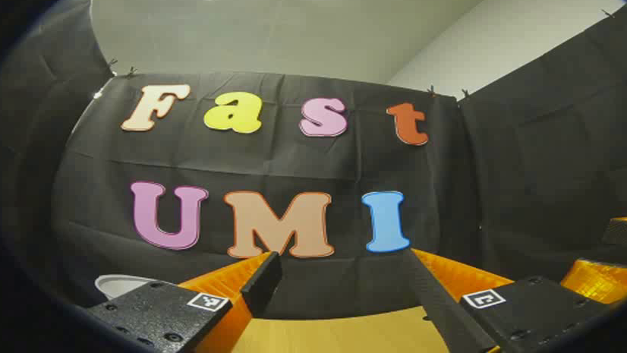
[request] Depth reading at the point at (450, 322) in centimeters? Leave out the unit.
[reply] 6.6
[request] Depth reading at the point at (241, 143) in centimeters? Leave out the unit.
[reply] 86.0
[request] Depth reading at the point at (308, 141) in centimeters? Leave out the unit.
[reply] 89.6
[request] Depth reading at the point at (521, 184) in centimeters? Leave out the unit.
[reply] 63.4
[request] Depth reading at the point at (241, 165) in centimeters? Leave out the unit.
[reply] 82.7
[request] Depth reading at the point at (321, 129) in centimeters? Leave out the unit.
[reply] 92.6
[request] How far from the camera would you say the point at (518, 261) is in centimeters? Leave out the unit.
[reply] 56.2
